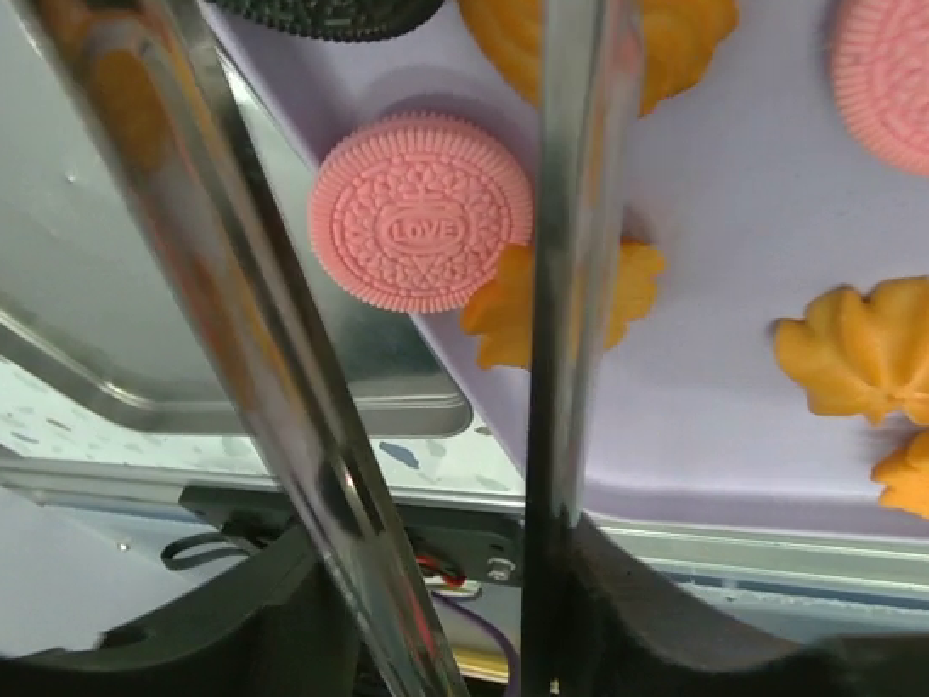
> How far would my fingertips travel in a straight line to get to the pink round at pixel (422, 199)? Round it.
7 centimetres
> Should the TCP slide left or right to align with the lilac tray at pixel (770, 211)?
Right
